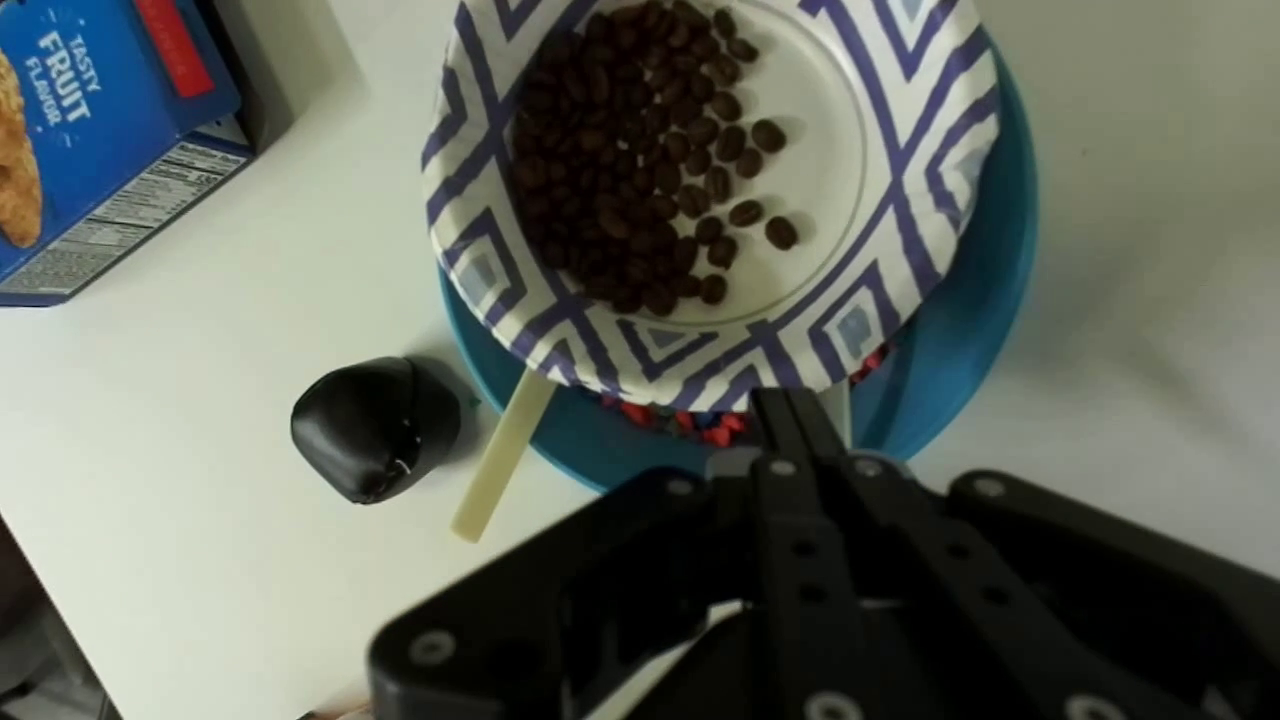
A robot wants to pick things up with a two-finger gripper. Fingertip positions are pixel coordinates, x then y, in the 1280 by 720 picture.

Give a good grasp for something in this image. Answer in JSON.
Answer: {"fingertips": [[374, 335], [419, 517]]}

